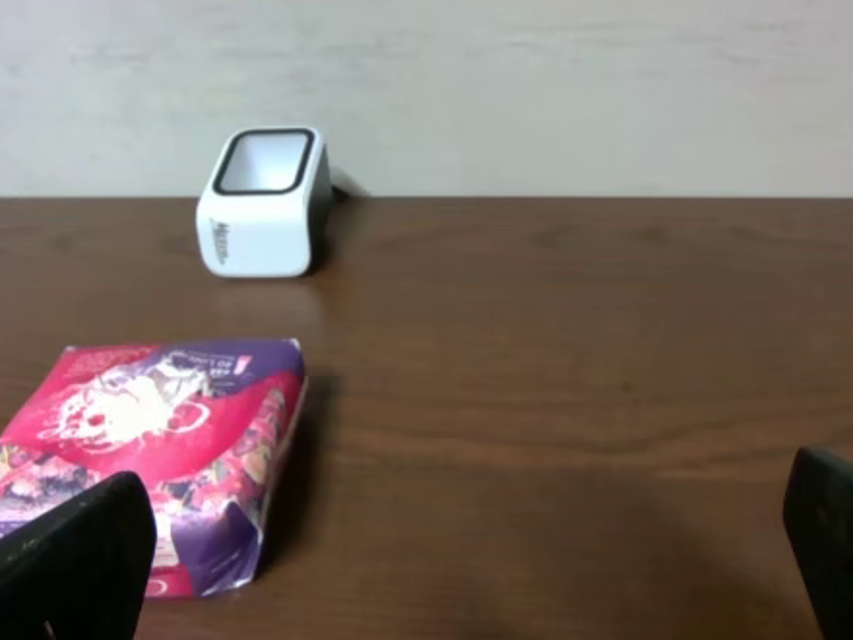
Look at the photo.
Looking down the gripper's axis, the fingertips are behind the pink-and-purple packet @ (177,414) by 6.3 in.
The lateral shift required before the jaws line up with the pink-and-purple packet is 4.9 in left.
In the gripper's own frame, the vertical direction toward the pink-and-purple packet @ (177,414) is down.
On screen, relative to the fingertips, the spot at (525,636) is lower.
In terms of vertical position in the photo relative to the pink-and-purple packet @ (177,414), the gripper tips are further down.
